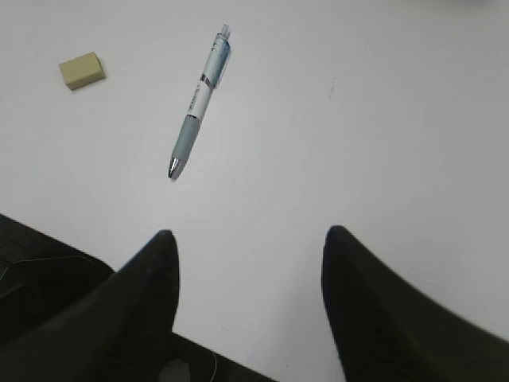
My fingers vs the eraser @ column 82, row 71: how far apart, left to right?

13.8 cm to the left

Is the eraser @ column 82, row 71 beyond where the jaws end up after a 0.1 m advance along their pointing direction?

yep

